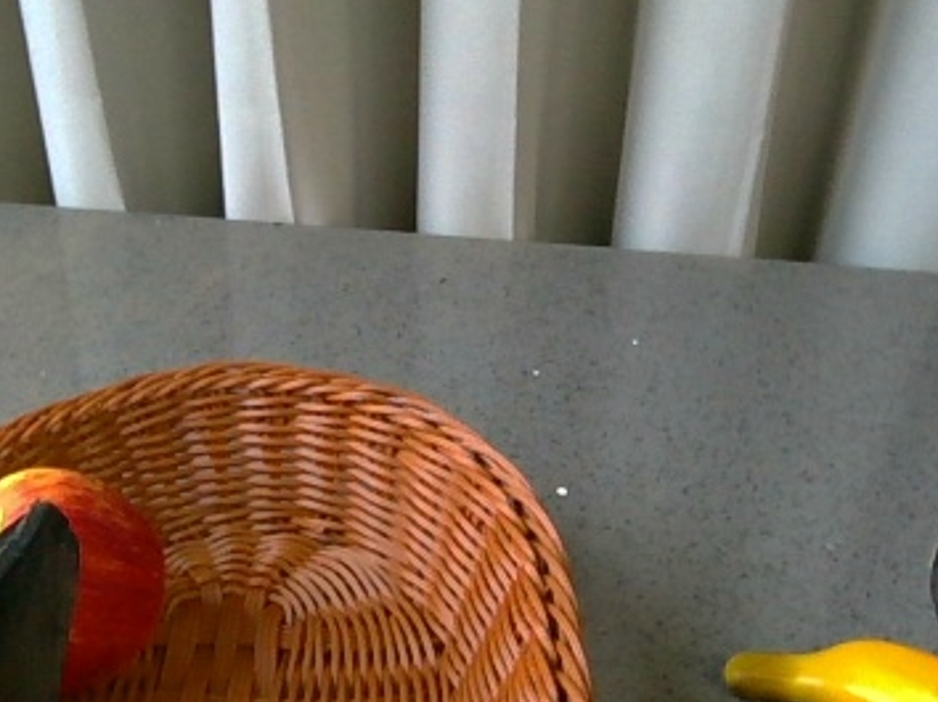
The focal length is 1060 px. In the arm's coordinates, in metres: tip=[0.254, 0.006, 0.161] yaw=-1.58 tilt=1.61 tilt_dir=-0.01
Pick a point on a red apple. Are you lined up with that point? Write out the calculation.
Red apple: at (99, 554)
Going straight down, the gripper lands: below the image
Gap right in the image ≈ -0.098 m
Gap up in the image ≈ 0.175 m
Image right, in the arm's axes = (cos(yaw), sin(yaw)) = (cos(-1.58), sin(-1.58)) = (-0.009, -1.000)
Image up, in the arm's axes = (-sin(yaw), cos(yaw)) = (1.000, -0.009)
Move = gap right · image right + gap up · image up = -0.098 · (-0.009, -1.000) + 0.175 · (1.000, -0.009) = (0.176, 0.096) m
Target = tip + move = (0.254, 0.006) + (0.176, 0.096) = (0.430, 0.102) m
Distance to move = √(0.176² + 0.096²) = 0.200 m
Lined up (within 0.02 m)? 0.200 ≥ 0.02, so no
